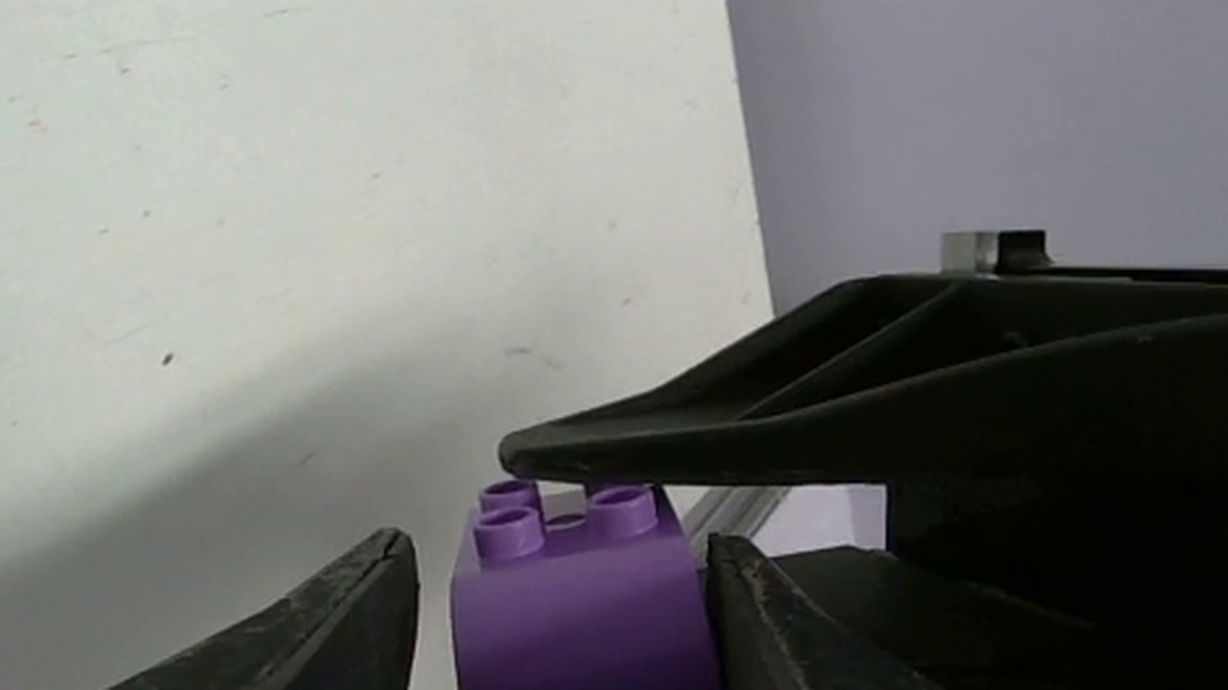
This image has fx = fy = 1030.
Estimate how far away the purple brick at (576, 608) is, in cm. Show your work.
Actual span ≈ 3.1 cm
Edge pixels: (454, 629), (699, 588)
Span in the image = √((699 − 454)² + (629 − 588)²) = 248 px
Depth = focal length × actual span ÷ span in the image = 1030 × 3.1 ÷ 248 = 12.9 cm
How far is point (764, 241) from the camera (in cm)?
66.8
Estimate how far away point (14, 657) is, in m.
0.265
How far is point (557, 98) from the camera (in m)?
0.434
